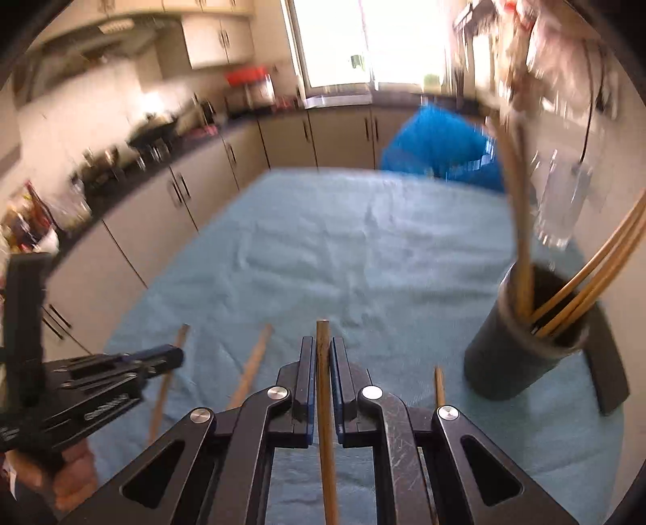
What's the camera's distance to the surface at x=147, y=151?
Roughly 0.91m
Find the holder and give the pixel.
x=525, y=343
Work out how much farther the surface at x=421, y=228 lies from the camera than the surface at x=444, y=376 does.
Roughly 0.15m
